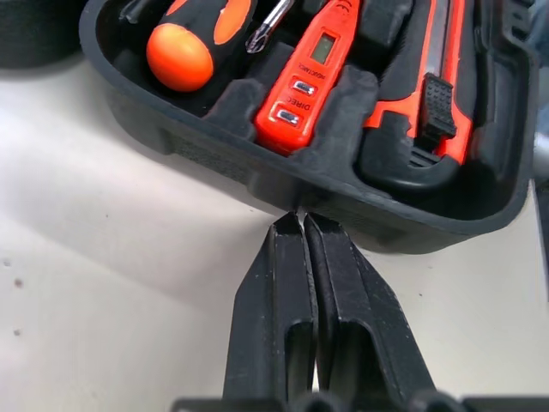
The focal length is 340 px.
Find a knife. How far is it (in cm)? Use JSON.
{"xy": [437, 87], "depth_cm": 11.5}
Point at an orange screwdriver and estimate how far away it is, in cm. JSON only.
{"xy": [309, 77], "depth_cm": 10.7}
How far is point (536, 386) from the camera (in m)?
0.105
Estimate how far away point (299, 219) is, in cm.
9.9
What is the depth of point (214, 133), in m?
0.085
